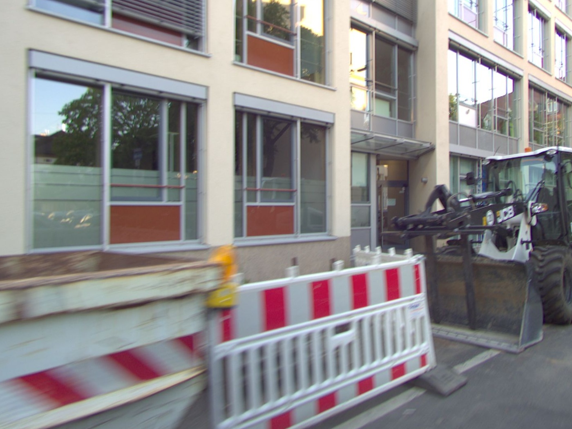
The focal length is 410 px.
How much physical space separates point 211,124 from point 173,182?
1.18 meters

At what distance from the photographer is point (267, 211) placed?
26.4 feet

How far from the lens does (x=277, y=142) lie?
10.8 m

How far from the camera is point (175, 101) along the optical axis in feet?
22.5

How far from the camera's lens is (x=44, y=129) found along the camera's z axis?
10641 mm

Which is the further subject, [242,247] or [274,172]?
[274,172]

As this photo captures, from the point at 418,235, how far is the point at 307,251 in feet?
11.8

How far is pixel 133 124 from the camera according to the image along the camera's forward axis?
10.4 m

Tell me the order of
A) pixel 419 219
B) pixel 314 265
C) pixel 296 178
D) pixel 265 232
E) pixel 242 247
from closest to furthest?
pixel 419 219, pixel 242 247, pixel 265 232, pixel 314 265, pixel 296 178

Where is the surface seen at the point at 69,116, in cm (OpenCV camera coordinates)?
(-497, -217, 937)

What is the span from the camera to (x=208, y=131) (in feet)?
23.0

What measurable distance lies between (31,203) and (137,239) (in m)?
1.52

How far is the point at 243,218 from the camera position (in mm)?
7682

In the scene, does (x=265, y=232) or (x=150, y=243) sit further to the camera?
(x=265, y=232)

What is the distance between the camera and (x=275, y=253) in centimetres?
792

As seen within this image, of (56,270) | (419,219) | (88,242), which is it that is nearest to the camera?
(419,219)

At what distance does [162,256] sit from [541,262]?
5.43 meters

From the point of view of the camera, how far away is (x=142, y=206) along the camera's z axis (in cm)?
651

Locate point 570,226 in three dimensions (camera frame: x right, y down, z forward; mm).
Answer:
(4492, 174, 6318)

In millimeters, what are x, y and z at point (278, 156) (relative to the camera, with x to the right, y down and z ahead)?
(-209, -1499, 10800)

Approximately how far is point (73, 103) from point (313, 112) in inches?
191

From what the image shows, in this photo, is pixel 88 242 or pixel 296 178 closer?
pixel 88 242

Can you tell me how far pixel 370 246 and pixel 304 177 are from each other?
509cm
